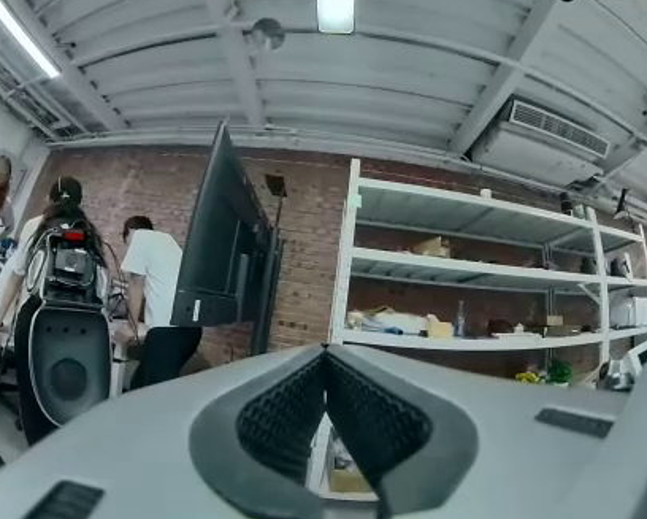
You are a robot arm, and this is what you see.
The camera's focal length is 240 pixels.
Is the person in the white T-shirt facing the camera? No
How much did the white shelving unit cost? I can't tell the shelving unit's price from a photo.
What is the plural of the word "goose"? Geese
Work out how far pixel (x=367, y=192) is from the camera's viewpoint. 1.42 m
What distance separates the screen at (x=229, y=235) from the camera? 0.90 m
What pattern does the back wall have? Rows of bricks
